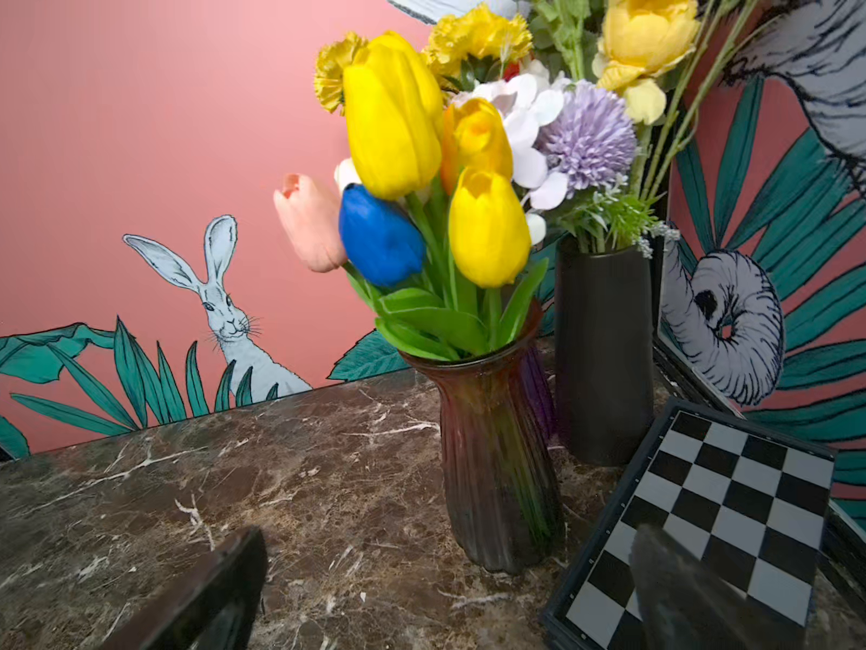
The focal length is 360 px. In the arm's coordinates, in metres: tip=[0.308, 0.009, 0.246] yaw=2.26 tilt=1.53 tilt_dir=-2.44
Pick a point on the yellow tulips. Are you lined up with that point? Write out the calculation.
Yellow tulips: at (392, 112)
Going straight down, the gripper lands: below the image
Gap right in the image ≈ -0.002 m
Gap up in the image ≈ 0.100 m
Image right, in the arm's axes = (cos(yaw), sin(yaw)) = (cos(2.26), sin(2.26)) = (-0.636, 0.772)
Image up, in the arm's axes = (-sin(yaw), cos(yaw)) = (-0.772, -0.636)
Move = gap right · image right + gap up · image up = -0.002 · (-0.636, 0.772) + 0.100 · (-0.772, -0.636) = (-0.076, -0.065) m
Target = tip + move = (0.308, 0.009) + (-0.076, -0.065) = (0.232, -0.056) m
Distance to move = √((-0.076)² + (-0.065)²) = 0.100 m
Lined up (within 0.02 m)? 0.100 ≥ 0.02, so no
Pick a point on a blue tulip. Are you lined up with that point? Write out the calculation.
Blue tulip: at (381, 236)
Going straight down, the gripper lands: below the image
Gap right in the image ≈ -0.019 m
Gap up in the image ≈ 0.104 m
Image right, in the arm's axes = (cos(yaw), sin(yaw)) = (cos(2.26), sin(2.26)) = (-0.636, 0.772)
Image up, in the arm's axes = (-sin(yaw), cos(yaw)) = (-0.772, -0.636)
Move = gap right · image right + gap up · image up = -0.019 · (-0.636, 0.772) + 0.104 · (-0.772, -0.636) = (-0.068, -0.081) m
Target = tip + move = (0.308, 0.009) + (-0.068, -0.081) = (0.240, -0.072) m
Distance to move = √((-0.068)² + (-0.081)²) = 0.106 m
Lined up (within 0.02 m)? 0.106 ≥ 0.02, so no
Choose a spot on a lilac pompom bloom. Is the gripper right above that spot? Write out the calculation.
Lilac pompom bloom: at (586, 134)
Going straight down, the gripper lands: below the image
Gap right in the image ≈ 0.091 m
Gap up in the image ≈ 0.166 m
Image right, in the arm's axes = (cos(yaw), sin(yaw)) = (cos(2.26), sin(2.26)) = (-0.636, 0.772)
Image up, in the arm's axes = (-sin(yaw), cos(yaw)) = (-0.772, -0.636)
Move = gap right · image right + gap up · image up = 0.091 · (-0.636, 0.772) + 0.166 · (-0.772, -0.636) = (-0.186, -0.035) m
Target = tip + move = (0.308, 0.009) + (-0.186, -0.035) = (0.122, -0.026) m
Distance to move = √((-0.186)² + (-0.035)²) = 0.189 m
Lined up (within 0.02 m)? 0.189 ≥ 0.02, so no
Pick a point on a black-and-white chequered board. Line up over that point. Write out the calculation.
Black-and-white chequered board: at (719, 507)
Going straight down, the gripper lands: below the image
Gap right in the image ≈ 0.178 m
Gap up in the image ≈ 0.131 m
Image right, in the arm's axes = (cos(yaw), sin(yaw)) = (cos(2.26), sin(2.26)) = (-0.636, 0.772)
Image up, in the arm's axes = (-sin(yaw), cos(yaw)) = (-0.772, -0.636)
Move = gap right · image right + gap up · image up = 0.178 · (-0.636, 0.772) + 0.131 · (-0.772, -0.636) = (-0.214, 0.054) m
Target = tip + move = (0.308, 0.009) + (-0.214, 0.054) = (0.094, 0.063) m
Distance to move = √((-0.214)² + 0.054²) = 0.221 m
Lined up before the move (within 0.02 m)? 0.221 ≥ 0.02, so no
